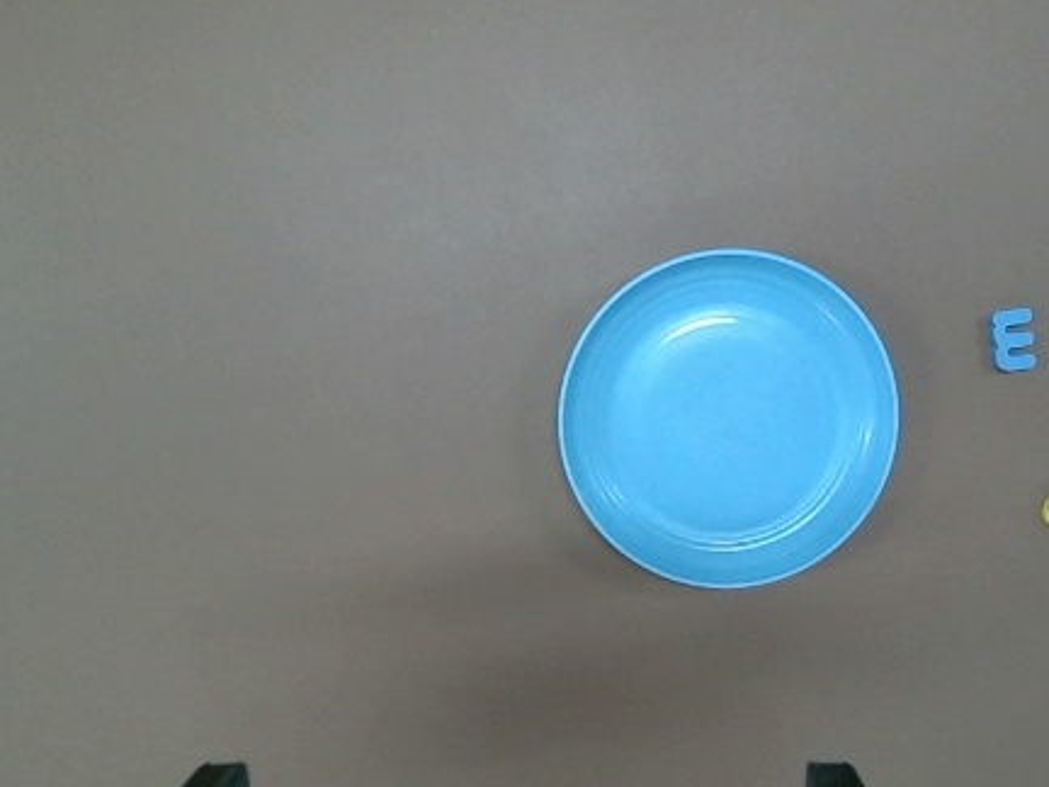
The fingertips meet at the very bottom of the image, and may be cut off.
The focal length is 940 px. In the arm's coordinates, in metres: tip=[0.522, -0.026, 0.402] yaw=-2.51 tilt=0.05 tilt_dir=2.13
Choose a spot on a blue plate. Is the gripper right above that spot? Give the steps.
Blue plate: at (732, 411)
Where the gripper would land: (575, 443)
Error right in the picture ≈ 0.093 m
Error up in the picture ≈ 0.016 m
Picture right, in the arm's axes = (cos(yaw), sin(yaw)) = (cos(-2.51), sin(-2.51)) = (-0.807, -0.590)
Picture up, in the arm's axes = (-sin(yaw), cos(yaw)) = (0.590, -0.807)
Move = error right × picture right + error up × picture up = 0.093 × (-0.807, -0.590) + 0.016 × (0.590, -0.807) = (-0.066, -0.068) m
Target = tip + move = (0.522, -0.026) + (-0.066, -0.068) = (0.456, -0.094) m
Length of the move = √((-0.066)² + (-0.068)²) = 0.095 m
Lined up (within 0.02 m)? 0.095 ≥ 0.02, so no
